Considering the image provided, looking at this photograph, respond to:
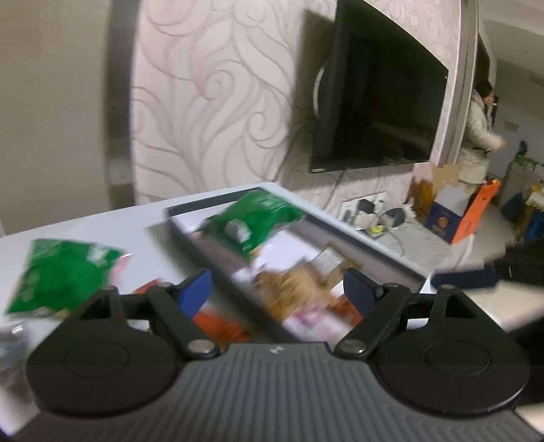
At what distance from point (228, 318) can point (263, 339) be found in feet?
0.132

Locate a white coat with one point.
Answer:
(479,134)

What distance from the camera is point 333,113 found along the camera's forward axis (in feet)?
2.013

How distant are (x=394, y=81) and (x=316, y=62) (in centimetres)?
30.7

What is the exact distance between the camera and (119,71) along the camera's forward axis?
32.3 cm

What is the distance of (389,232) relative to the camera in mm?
1143

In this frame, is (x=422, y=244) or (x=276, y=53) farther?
(x=422, y=244)

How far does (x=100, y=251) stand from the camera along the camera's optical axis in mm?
224

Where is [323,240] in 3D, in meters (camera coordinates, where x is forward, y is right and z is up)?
(0.354, 0.071, -0.027)

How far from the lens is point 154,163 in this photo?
500 mm

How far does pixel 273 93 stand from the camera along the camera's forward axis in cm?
58.4

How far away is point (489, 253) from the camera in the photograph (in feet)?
5.993

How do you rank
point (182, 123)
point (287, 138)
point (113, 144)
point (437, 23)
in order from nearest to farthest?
point (113, 144), point (182, 123), point (287, 138), point (437, 23)

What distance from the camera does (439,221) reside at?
3.786 feet

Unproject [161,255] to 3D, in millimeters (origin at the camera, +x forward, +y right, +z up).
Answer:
(302, -138, -44)

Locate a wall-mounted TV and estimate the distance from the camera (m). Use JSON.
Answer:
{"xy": [378, 99], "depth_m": 0.695}

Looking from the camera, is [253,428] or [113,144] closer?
[253,428]

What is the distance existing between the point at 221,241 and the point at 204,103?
35.3 cm

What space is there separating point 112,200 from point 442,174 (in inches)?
59.56
